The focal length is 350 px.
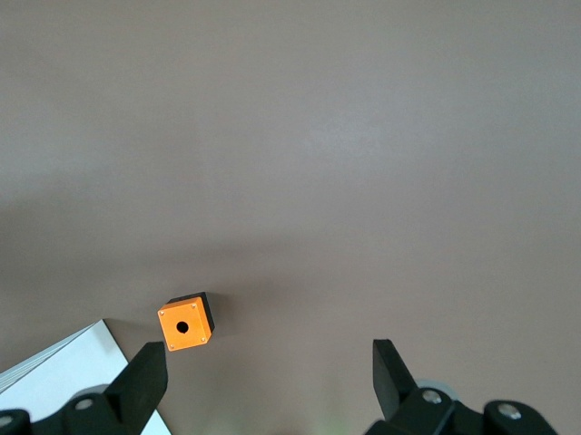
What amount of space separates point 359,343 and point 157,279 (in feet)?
1.341

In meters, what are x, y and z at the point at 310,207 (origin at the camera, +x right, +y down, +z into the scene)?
(0.034, -0.020, 0.652)

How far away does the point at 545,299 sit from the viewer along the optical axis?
2.192 feet

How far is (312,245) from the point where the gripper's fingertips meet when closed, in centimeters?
49.9

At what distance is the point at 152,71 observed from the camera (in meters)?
0.626

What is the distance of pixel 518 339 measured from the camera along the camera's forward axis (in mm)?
679

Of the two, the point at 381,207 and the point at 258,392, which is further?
the point at 258,392

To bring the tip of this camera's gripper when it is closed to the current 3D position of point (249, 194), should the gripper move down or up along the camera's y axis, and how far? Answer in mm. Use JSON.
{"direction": "up", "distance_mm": 105}

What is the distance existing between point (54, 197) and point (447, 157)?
73.2 cm

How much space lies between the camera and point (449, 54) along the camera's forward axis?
61.6cm

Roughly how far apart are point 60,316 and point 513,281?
0.877m

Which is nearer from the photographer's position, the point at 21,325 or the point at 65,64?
the point at 65,64

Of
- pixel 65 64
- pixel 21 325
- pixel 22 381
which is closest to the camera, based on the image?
pixel 22 381

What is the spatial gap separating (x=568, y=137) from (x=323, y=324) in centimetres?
56.7

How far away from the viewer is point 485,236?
0.655 m

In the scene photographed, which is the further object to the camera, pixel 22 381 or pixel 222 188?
pixel 222 188

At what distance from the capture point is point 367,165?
64.2 cm

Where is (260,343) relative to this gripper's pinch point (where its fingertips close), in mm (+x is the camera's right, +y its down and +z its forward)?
(-51, 183, 521)

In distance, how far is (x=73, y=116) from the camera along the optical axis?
0.637m

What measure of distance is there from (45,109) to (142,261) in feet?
1.075

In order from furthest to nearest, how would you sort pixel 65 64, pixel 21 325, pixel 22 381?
pixel 21 325 → pixel 65 64 → pixel 22 381

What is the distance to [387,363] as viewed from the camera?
0.127 metres

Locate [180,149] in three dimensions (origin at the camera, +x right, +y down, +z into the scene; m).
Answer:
(-0.206, -0.128, 0.642)

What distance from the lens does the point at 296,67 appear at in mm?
622

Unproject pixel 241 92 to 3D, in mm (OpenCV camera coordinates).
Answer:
(-91, -226, 629)

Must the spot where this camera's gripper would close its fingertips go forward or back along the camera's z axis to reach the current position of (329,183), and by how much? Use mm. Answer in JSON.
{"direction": "forward", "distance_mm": 483}

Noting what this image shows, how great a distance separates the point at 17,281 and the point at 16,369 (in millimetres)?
165
